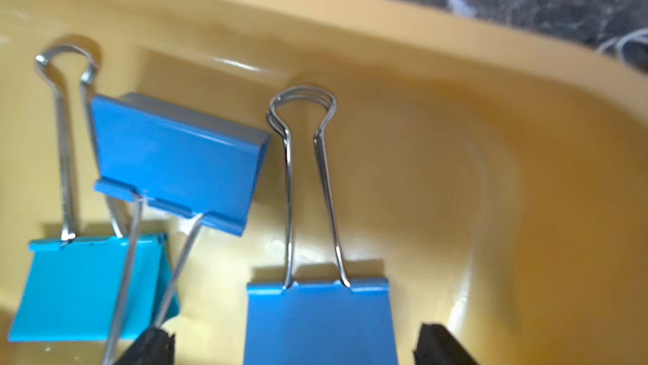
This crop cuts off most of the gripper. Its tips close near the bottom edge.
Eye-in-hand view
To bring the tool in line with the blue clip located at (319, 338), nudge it right.
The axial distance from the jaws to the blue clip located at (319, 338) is 2.3 centimeters.
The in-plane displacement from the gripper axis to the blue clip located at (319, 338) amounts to 1.0 centimeters right and 2.7 centimeters down.
